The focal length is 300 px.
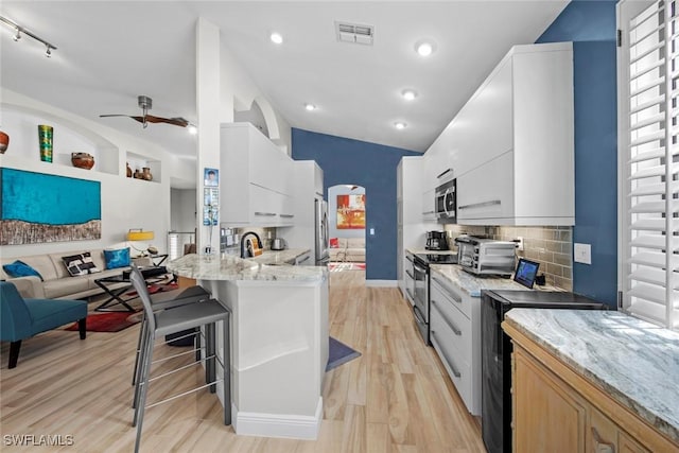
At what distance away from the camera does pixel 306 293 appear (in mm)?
1712

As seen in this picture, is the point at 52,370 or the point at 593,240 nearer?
the point at 593,240

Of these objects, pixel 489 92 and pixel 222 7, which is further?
pixel 222 7

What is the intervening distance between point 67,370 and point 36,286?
197 cm

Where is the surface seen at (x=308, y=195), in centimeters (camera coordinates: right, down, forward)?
(-51, -51, 489)

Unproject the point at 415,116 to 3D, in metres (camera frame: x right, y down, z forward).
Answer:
(1.07, -1.56, 4.20)

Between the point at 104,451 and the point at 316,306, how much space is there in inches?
55.0

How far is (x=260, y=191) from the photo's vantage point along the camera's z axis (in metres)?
3.11

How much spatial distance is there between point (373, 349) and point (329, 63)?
3.02 m

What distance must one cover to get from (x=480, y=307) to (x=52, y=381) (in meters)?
3.28

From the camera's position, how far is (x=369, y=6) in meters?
2.27

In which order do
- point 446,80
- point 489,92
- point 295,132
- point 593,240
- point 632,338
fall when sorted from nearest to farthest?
point 632,338 < point 593,240 < point 489,92 < point 446,80 < point 295,132

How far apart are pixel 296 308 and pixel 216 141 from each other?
185cm

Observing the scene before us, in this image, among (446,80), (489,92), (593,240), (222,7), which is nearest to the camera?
(593,240)

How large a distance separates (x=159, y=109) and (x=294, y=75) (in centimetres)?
252

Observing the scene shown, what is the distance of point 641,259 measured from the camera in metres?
1.25

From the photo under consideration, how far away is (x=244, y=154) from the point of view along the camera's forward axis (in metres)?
2.79

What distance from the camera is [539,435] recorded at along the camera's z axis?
1.08m

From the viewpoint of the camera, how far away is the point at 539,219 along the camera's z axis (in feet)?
5.82

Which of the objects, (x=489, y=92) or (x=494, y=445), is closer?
(x=494, y=445)

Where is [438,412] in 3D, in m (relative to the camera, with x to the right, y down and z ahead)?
(0.66, 1.23, 1.98)

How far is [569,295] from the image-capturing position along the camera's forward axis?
1646mm

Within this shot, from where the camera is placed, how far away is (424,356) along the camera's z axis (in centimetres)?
278
